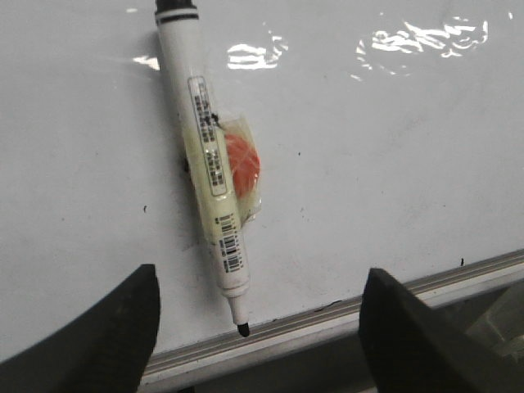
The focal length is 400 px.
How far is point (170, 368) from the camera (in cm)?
19.1
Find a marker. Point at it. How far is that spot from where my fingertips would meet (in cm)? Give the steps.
Where the fingertips would meet: at (261, 294), depth ~ 11.6 cm
Marker: at (175, 15), depth ~ 14.0 cm
Ahead = object depth - fingertip depth = 14.0 - 11.6 = 2.4 cm
Right of the fingertips ~ -2.9 cm
Down from the fingertips ~ -8.9 cm
Straight-line distance = sqrt(ahead**2 + right**2 + down**2) = sqrt(2.4**2 + (-2.9)**2 + (-8.9)**2) = 9.7 cm
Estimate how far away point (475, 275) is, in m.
0.235
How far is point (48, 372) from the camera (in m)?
0.063
